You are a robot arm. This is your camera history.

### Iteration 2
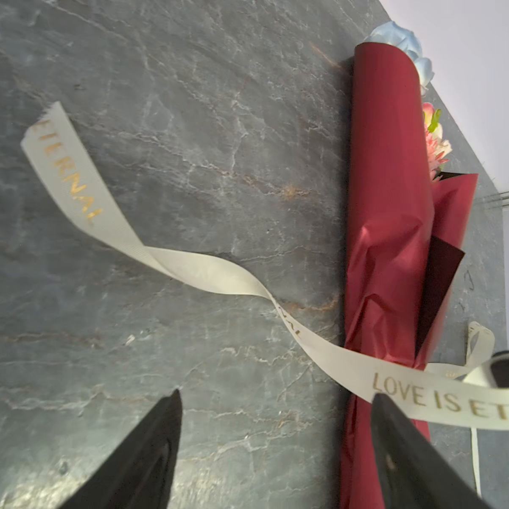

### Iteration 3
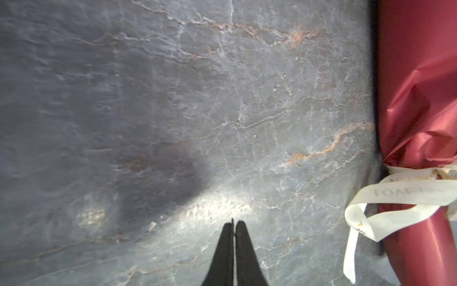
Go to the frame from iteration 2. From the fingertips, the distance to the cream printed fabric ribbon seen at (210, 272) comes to 12.9 cm.
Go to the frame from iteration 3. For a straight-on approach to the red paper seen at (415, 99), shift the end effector 20.0 cm to the right and 4.8 cm up.
